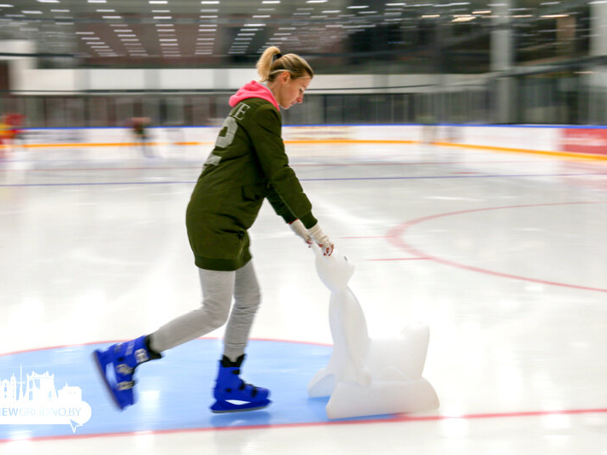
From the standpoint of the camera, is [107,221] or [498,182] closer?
[107,221]

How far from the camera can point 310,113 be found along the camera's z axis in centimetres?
3284

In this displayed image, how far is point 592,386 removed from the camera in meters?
2.95

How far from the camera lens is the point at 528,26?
2364 cm

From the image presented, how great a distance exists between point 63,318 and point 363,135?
26.6 metres

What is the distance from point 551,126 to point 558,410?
1786 cm

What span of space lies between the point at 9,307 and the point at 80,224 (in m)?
3.66

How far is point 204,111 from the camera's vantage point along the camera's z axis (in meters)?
31.6

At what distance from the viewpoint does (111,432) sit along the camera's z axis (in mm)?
2519

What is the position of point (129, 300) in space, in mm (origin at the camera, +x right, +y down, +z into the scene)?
(-1071, 446, 4563)

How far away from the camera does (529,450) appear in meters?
2.34

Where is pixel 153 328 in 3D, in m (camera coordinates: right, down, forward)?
(-0.80, 0.54, 3.96)

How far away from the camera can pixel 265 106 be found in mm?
2394

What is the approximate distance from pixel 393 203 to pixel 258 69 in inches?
290

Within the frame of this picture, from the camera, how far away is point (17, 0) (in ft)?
99.2

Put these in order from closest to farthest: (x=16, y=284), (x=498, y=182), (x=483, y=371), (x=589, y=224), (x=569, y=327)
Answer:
1. (x=483, y=371)
2. (x=569, y=327)
3. (x=16, y=284)
4. (x=589, y=224)
5. (x=498, y=182)

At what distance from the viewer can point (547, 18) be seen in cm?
2228

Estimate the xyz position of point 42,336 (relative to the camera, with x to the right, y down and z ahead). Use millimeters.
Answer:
(-1317, 551, 3745)

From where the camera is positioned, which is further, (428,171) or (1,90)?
(1,90)

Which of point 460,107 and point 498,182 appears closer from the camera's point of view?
point 498,182

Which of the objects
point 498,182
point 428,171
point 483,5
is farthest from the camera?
point 483,5

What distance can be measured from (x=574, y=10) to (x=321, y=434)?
2103 centimetres

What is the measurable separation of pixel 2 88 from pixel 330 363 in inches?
1198
